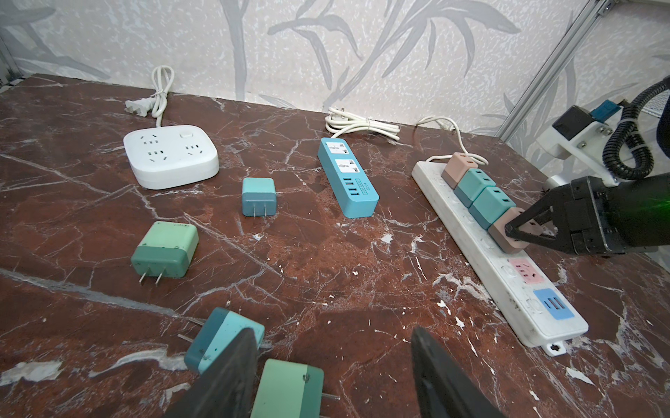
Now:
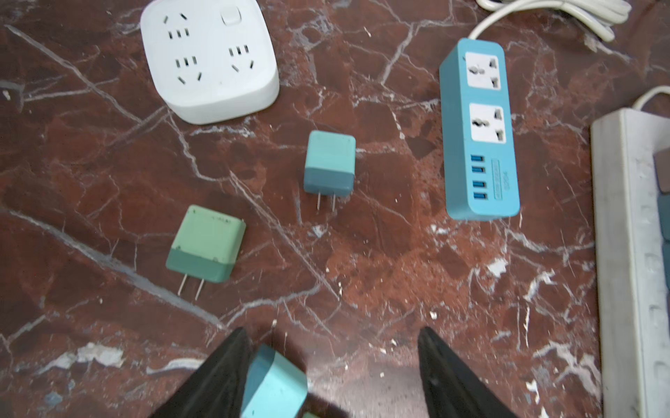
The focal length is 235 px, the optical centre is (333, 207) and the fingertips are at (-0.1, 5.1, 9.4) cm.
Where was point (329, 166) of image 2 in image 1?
[258, 191]
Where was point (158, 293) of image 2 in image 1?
[112, 301]
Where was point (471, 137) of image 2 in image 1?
[340, 171]
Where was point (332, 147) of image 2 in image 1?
[259, 183]
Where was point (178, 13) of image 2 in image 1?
[151, 134]
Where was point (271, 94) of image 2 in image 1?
[214, 167]
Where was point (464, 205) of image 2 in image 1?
[348, 200]
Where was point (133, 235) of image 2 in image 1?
[91, 263]
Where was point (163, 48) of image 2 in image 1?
[139, 148]
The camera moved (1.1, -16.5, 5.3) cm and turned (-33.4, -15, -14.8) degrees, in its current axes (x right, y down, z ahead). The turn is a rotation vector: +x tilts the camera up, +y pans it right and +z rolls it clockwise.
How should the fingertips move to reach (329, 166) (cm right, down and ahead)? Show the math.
Match in image 1: (258, 191)
Lens distortion: small
Corrected for the turn = (258, 191) rotated by (33.4, 15, 14.8) degrees = (341, 18)
Disparity in y = 18 - 166 = -148 px
Pixels from centre = 18 - 207 = -189 px
Depth = (focal length × move down - pixels from centre × move ahead) / disparity = (235 × (-16.5) - (-189) × 5.3) / (-148) = (-3877.5 - (-1001.7)) / (-148) = -2875.8 / (-148) = 19.4 cm
Right of the camera ≈ -0.4 cm
Down from the camera ≈ -3.2 cm
Offset = (right, down, depth) - fingertips = (-0.4, -3.2, 19.4) - (-0.1, 5.1, 9.4) = (-0.3, -8.3, 10.0) cm
Between the fingers? no
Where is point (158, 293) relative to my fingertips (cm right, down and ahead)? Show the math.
Match in image 1: (112, 301)
Lens distortion: small
Corrected for the turn = (112, 301) rotated by (33.4, 15, 14.8) degrees = (208, 113)
Disparity in y = 113 - 293 = -180 px
Pixels from centre = 113 - 207 = -94 px
Depth = (focal length × move down - pixels from centre × move ahead) / disparity = (235 × (-16.5) - (-94) × 5.3) / (-180) = (-3877.5 - (-498.2)) / (-180) = -3379.3 / (-180) = 18.8 cm
Right of the camera ≈ -14.1 cm
Down from the camera ≈ 6.4 cm
Offset = (right, down, depth) - fingertips = (-14.1, 6.4, 18.8) - (-0.1, 5.1, 9.4) = (-14.0, 1.3, 9.4) cm
Between the fingers? no
